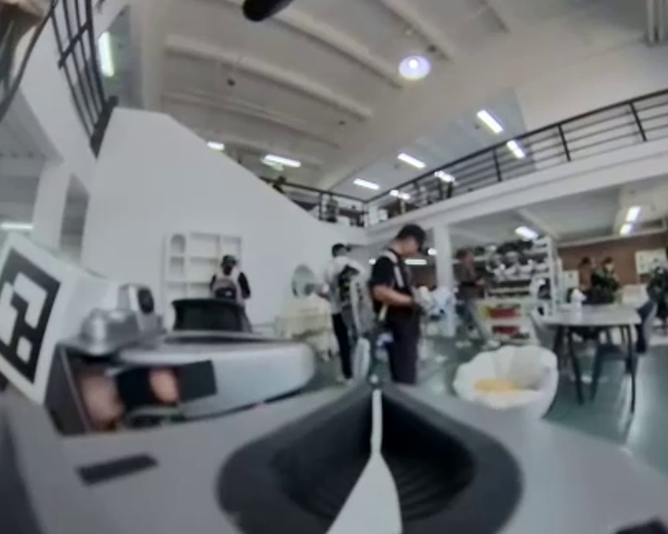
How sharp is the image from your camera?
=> Rather blurry, with wide-angle distortion
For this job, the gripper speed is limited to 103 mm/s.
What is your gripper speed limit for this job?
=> 103 mm/s
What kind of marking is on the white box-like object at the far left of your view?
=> A black-and-white square fiducial-style marker
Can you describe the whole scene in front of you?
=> I'm looking across a large, open indoor space with white walls, a railed upper level and several people standing around. Grey and black equipment fills the foreground, with a black-and-white marker to the left. Further back there are shelves, a table on the right and a white rounded seat-like object.
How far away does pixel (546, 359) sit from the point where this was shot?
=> approx. 1.35 m
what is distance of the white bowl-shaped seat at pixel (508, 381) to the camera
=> approx. 1.59 m
